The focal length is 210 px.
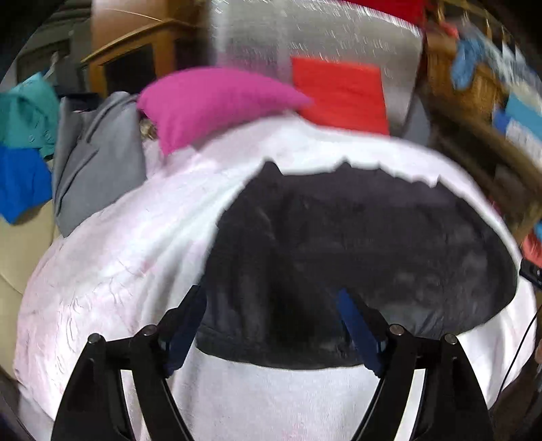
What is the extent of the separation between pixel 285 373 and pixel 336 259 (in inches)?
5.30

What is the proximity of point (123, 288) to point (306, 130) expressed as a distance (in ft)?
1.904

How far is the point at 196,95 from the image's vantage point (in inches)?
13.49

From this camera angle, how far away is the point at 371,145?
1.861 ft

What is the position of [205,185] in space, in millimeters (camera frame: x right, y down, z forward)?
(-134, -98, 402)

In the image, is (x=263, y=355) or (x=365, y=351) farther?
(x=263, y=355)

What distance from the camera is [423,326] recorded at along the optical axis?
0.515ft

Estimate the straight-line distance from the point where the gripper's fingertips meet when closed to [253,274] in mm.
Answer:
67

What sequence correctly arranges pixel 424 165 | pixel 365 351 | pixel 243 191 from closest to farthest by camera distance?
pixel 365 351 < pixel 243 191 < pixel 424 165

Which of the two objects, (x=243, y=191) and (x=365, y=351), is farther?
(x=243, y=191)

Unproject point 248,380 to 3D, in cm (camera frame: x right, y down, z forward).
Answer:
(-2.3, 15.2, 17.5)

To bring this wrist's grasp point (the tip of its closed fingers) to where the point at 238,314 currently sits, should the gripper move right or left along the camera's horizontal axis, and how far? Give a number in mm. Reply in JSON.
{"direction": "left", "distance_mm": 27}

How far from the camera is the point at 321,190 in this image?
0.326m

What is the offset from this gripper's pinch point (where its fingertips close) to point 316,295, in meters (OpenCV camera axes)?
(0.044, 0.024, 0.058)

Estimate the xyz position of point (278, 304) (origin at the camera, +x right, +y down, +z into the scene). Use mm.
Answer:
(7, 64, 179)

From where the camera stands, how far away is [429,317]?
0.523ft

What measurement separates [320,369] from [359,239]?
152 mm

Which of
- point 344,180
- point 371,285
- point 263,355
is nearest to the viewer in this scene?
point 263,355

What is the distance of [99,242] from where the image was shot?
11.55 inches

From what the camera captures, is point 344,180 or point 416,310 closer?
point 416,310

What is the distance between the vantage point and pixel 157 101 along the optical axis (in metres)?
0.355

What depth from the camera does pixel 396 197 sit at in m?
0.305

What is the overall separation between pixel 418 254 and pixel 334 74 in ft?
2.679

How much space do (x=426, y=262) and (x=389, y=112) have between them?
965 millimetres

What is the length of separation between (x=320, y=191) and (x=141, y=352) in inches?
12.43

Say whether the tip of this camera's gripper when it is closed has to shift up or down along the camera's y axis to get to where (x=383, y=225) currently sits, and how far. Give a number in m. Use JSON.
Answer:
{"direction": "up", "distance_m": 0.045}

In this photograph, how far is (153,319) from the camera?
20.8 centimetres
